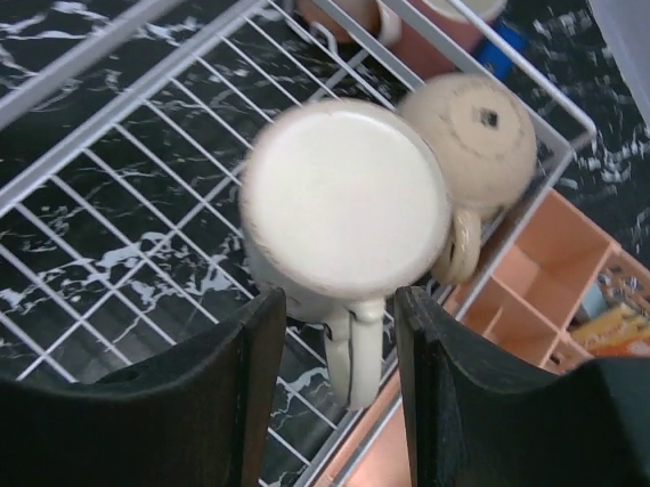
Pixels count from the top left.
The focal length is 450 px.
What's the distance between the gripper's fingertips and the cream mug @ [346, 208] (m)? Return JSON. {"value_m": 0.07}
